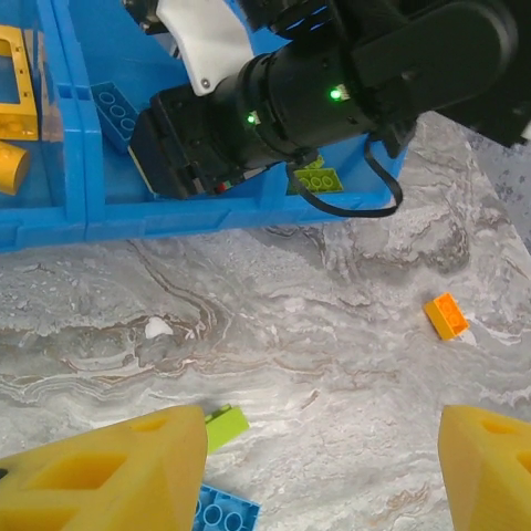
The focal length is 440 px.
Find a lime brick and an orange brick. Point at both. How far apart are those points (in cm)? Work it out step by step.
Lime brick: pixel (226, 425), depth: about 31.7 cm
Orange brick: pixel (445, 315), depth: about 49.7 cm
Gap across the image: about 22.2 cm
Depth gap = 49.7 - 31.7 = 18.0 cm
Distance = sqrt(gap across the image^2 + depth gap^2) = sqrt(22.2^2 + 18.0^2) = 28.6 cm
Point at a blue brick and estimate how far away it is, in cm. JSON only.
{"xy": [221, 514], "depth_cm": 29.9}
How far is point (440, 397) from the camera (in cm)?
46.9
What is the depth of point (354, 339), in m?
0.447
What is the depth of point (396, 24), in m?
0.160
